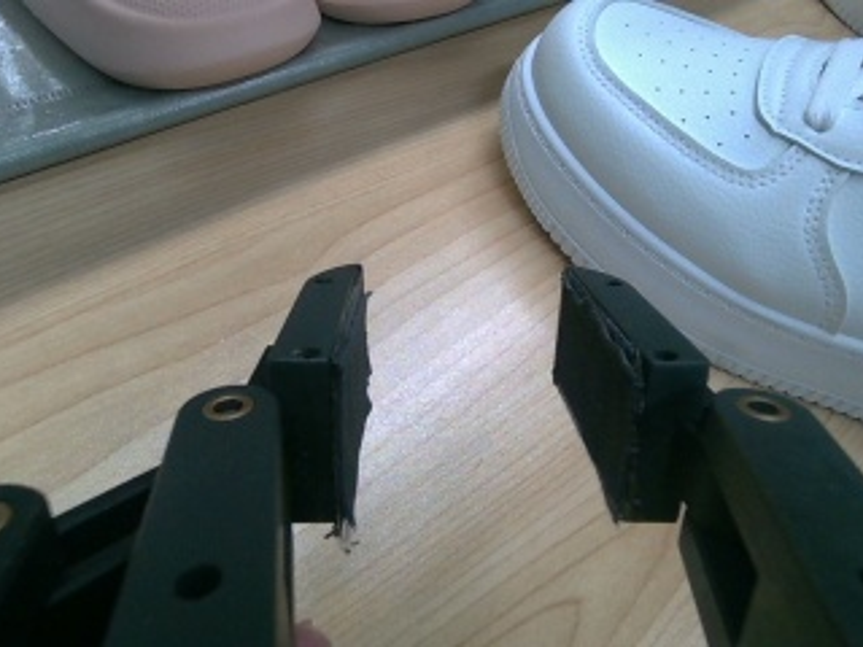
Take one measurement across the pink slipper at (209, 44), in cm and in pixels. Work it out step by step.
Real span ≈ 7.9 cm
Opposite edges: (68, 44), (306, 44)
Apparent span = 306 - 68 = 238 px
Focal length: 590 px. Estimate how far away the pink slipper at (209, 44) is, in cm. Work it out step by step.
Distance = focal length × real span / apparent span = 590 × 7.9 / 238 = 19.6 cm
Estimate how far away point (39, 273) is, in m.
0.17
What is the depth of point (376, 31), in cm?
24.4
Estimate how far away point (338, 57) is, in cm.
23.3
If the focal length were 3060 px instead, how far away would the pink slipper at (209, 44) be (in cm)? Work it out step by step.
Distance = focal length × real span / apparent span = 3060 × 7.9 / 238 = 101.6 cm
